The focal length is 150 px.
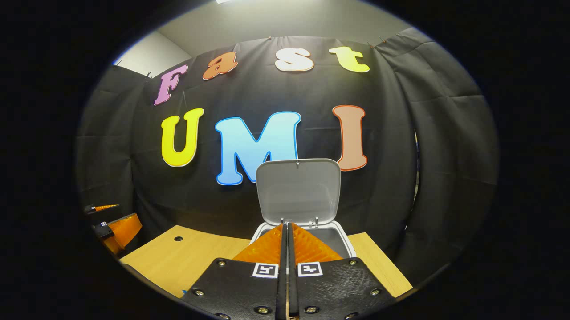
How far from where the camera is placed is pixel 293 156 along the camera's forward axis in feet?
1.68

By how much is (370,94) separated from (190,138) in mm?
866

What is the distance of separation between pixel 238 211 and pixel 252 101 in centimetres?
53.2

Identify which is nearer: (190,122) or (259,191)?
(259,191)

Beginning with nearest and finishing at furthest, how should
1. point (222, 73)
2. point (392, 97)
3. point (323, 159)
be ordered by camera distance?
point (323, 159), point (392, 97), point (222, 73)

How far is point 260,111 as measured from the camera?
0.52 m

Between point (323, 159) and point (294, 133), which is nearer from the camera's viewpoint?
point (323, 159)

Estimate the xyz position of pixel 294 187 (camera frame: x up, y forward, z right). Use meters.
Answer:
(-0.060, 0.311, 0.019)

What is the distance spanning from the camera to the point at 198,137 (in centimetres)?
53.4

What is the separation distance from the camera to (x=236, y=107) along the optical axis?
0.53 m

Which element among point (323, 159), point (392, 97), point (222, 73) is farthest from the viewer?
point (222, 73)

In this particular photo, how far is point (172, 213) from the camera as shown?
1.849 feet

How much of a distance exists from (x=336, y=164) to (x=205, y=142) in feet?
1.72

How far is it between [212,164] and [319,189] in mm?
451

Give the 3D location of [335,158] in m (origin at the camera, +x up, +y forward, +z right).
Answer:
(0.023, 0.522, 0.192)

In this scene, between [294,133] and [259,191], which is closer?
[259,191]

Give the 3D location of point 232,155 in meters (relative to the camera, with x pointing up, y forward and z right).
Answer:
(0.037, 0.524, -0.205)

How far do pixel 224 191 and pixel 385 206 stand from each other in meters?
0.74

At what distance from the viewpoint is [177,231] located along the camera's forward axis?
55.1cm

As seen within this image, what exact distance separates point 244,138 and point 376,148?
1.835ft

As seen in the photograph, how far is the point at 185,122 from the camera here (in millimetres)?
531

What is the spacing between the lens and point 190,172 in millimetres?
544

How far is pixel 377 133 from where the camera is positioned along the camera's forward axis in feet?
1.71
